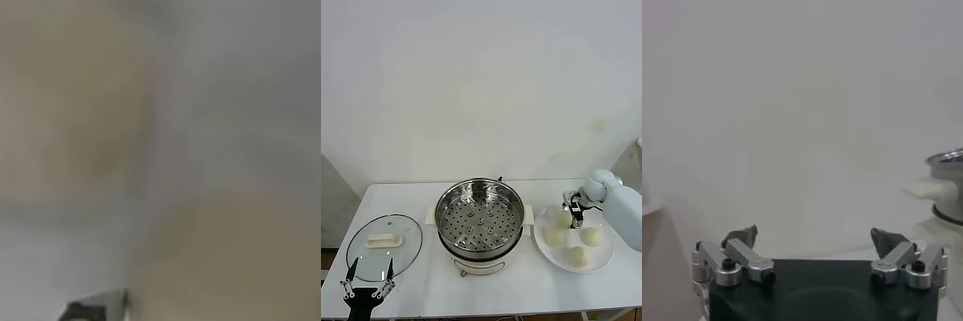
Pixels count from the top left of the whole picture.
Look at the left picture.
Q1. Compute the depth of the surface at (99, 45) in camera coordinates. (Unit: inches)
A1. 8.8 in

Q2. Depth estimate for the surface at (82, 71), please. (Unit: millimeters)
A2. 222 mm

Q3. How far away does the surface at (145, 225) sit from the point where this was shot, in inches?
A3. 9.7 in

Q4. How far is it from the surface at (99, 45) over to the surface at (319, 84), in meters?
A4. 0.087 m

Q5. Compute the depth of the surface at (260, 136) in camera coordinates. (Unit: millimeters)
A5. 238 mm

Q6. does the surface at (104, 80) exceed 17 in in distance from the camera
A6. no

